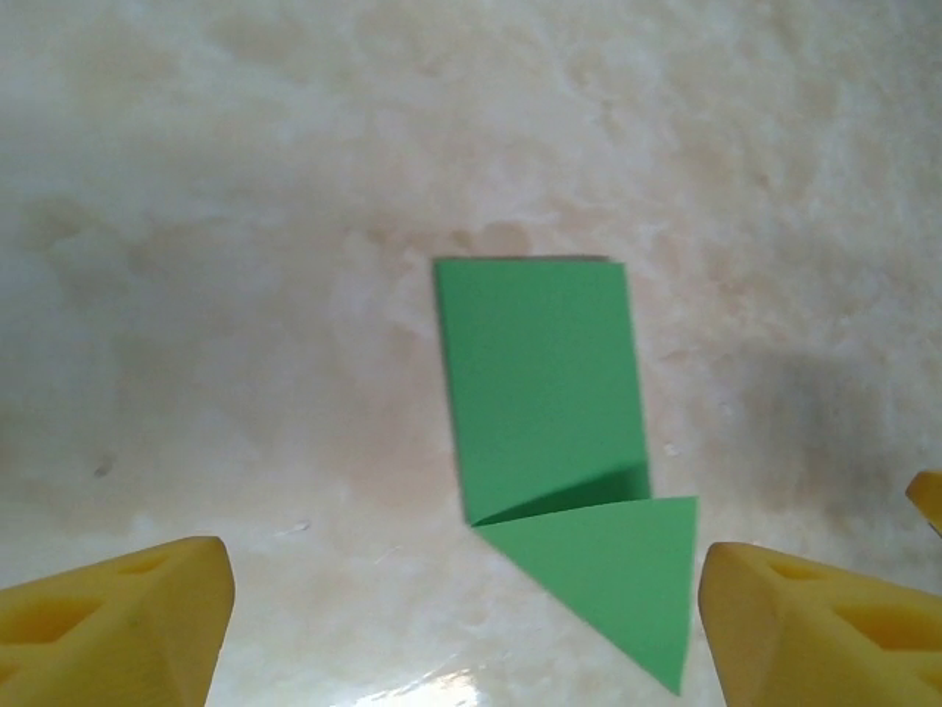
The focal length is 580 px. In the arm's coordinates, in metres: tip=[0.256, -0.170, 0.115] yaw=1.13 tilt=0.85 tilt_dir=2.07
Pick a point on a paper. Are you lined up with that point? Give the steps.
Paper: pixel (545, 398)
Where the gripper would land if it went straight down: (278, 522)
Offset right in the picture: about 0.105 m
Offset up in the picture: about 0.046 m
Picture right, in the arm's axes = (cos(yaw), sin(yaw)) = (cos(1.13), sin(1.13)) = (0.427, 0.904)
Picture up, in the arm's axes = (-sin(yaw), cos(yaw)) = (-0.904, 0.427)
Move = offset right * picture right + offset up * picture up = 0.105 * (0.427, 0.904) + 0.046 * (-0.904, 0.427) = (0.003, 0.115) m
New position = tip + move = (0.256, -0.170) + (0.003, 0.115) = (0.259, -0.055) m
Length of the move = sqrt(0.003^2 + 0.115^2) = 0.115 m
Lined up (within 0.02 m)? 0.115 >= 0.02, so no
